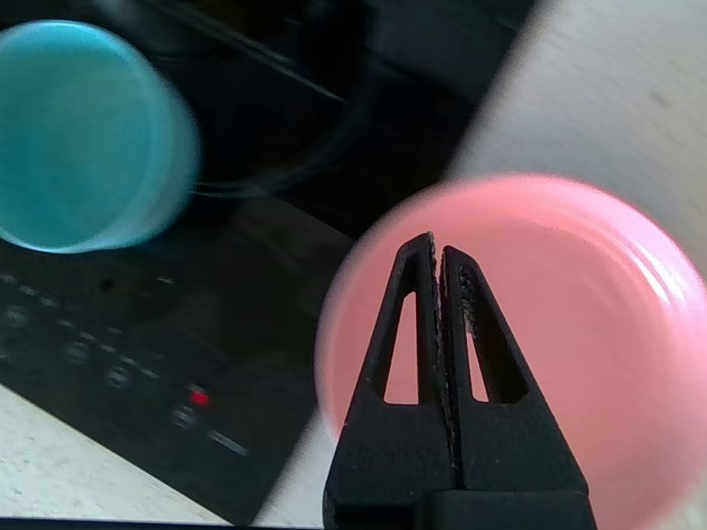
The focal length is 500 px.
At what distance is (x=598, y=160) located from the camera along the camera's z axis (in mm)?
268

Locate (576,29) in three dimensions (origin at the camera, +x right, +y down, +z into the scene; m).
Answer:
(0.121, -0.127, 0.267)

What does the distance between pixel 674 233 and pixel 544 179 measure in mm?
86

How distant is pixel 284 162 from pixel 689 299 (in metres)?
0.233

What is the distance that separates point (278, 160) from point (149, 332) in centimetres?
13.1

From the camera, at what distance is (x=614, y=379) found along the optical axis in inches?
10.38

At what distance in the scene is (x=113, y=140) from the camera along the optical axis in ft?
0.991

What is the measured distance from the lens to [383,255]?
267mm

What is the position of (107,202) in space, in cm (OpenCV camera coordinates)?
(-14.3, -3.6, 30.2)

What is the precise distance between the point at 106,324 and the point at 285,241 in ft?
0.405

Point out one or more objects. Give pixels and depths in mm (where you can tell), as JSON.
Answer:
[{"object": "round matte pink plate", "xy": [567, 339], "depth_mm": 270}, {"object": "black glass hob", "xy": [120, 339]}]

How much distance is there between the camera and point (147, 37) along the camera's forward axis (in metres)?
0.304

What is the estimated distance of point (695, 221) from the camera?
26.4 centimetres

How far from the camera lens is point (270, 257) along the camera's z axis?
30.1 centimetres

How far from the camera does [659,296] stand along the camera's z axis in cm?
25.9
